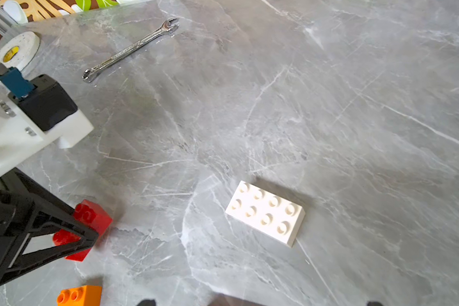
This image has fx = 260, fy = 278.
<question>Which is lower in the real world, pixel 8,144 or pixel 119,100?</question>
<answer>pixel 119,100</answer>
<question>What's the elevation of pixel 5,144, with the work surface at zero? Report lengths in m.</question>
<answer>approximately 0.129 meters</answer>
